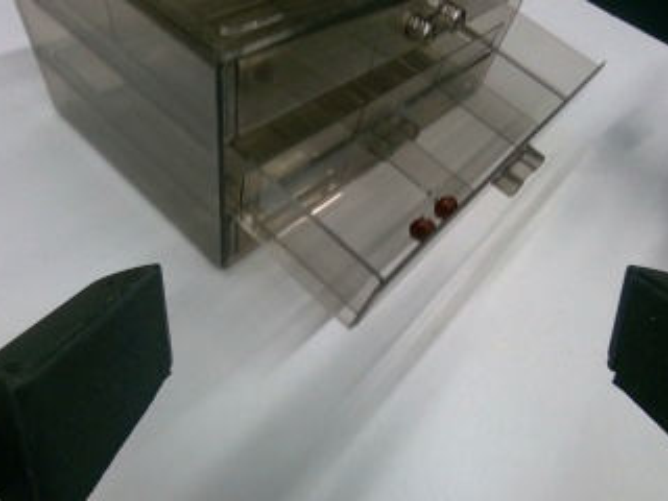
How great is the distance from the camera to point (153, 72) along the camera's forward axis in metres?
0.150

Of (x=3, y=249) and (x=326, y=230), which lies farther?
(x=3, y=249)

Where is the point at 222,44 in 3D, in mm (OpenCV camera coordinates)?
(-31, -57, 125)

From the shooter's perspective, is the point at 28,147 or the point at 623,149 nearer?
the point at 28,147

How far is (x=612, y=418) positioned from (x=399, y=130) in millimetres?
180

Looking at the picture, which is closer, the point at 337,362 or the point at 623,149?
the point at 337,362

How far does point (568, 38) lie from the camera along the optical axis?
1.331ft

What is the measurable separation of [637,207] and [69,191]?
333 millimetres

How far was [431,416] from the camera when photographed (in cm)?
18.9

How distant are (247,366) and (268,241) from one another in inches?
2.08

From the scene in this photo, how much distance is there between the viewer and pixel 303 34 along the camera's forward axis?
0.142 metres

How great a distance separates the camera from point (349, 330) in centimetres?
20.4

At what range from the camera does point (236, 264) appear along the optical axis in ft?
0.689

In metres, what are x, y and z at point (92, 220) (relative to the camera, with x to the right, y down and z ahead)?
(-0.109, -0.014, 0.208)

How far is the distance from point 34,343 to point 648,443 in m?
0.242

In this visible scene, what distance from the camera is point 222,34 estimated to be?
128 millimetres

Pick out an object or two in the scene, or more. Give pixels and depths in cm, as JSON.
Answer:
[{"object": "bottom drawer", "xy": [397, 224], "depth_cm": 24.4}]

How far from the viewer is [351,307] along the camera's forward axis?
15.6cm
